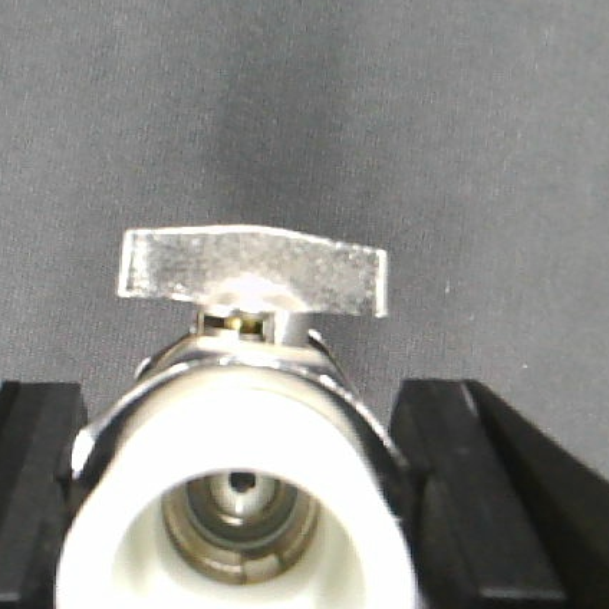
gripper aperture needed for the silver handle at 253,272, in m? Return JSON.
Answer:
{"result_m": 0.014}
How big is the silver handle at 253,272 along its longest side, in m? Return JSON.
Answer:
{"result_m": 0.045}
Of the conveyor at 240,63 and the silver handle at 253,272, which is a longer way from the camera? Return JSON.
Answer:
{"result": "conveyor"}
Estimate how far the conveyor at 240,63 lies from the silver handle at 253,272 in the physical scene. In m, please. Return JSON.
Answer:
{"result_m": 0.242}
